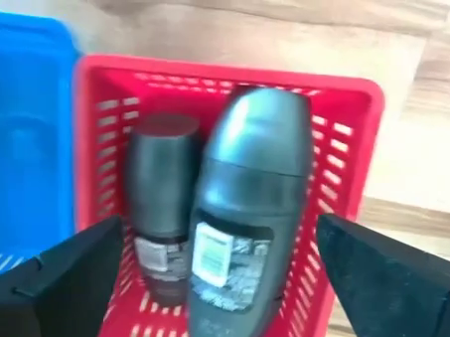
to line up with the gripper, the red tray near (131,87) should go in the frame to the right.
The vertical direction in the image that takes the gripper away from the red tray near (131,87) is down.
